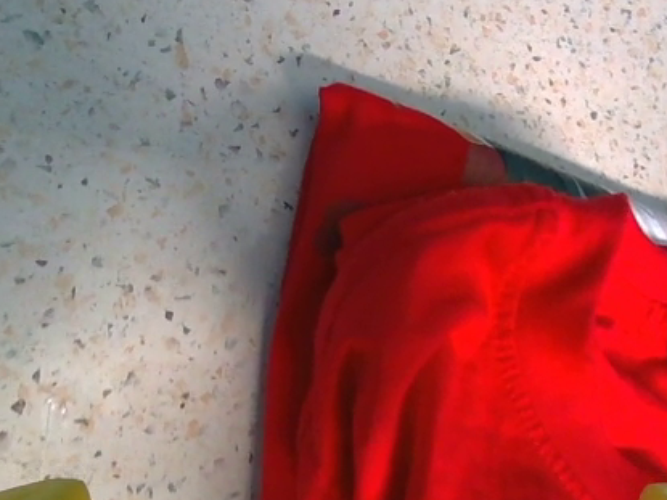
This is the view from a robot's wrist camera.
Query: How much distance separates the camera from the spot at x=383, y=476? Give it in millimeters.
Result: 133 mm, roughly.
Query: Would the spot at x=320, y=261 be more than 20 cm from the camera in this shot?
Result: No.
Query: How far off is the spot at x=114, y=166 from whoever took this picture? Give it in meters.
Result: 0.144 m from the camera.
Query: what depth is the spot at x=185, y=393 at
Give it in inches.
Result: 5.8 in or so.
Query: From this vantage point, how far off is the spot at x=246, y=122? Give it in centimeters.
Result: It's 15.9 cm away.
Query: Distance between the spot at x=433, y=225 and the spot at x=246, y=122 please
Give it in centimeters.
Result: approx 5.4 cm
